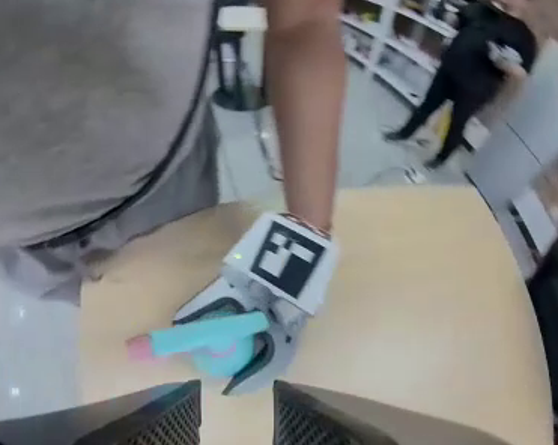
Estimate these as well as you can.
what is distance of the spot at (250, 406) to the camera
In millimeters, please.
258 millimeters
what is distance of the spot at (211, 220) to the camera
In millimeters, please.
417 millimeters
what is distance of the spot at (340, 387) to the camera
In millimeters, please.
291 millimeters
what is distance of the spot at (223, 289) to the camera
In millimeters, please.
237 millimeters
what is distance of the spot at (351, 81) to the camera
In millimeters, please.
2381 millimeters
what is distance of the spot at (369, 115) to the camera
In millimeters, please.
2034 millimeters
